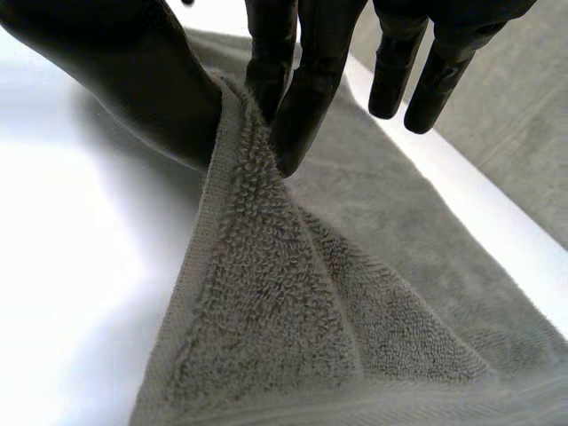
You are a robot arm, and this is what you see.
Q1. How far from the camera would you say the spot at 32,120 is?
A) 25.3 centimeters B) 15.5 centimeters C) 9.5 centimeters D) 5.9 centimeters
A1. A

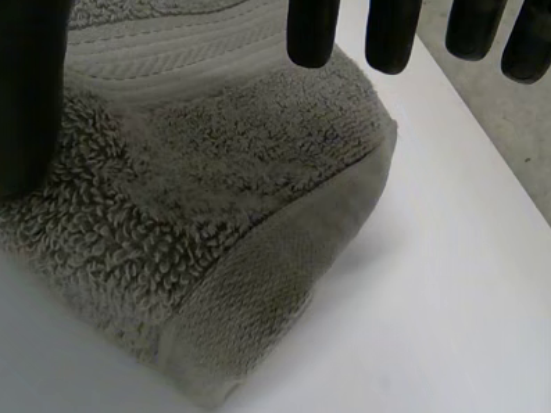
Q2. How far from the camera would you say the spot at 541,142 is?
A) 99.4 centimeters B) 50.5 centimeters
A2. B

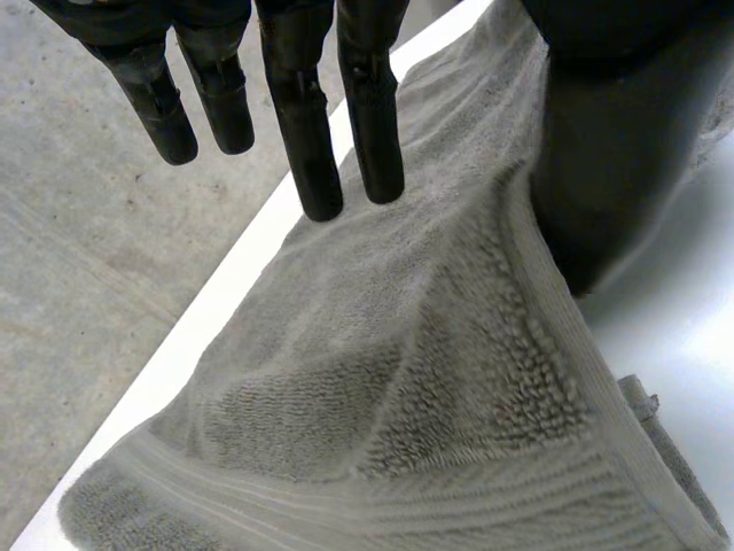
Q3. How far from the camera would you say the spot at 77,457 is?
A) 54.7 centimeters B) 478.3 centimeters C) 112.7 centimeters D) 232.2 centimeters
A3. A

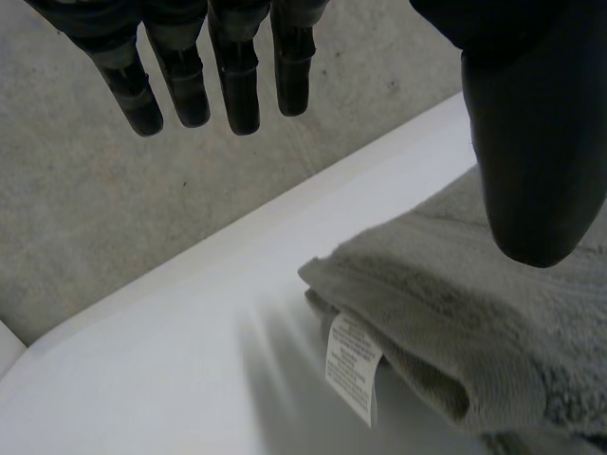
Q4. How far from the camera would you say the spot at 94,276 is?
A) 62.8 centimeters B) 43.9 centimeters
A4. A

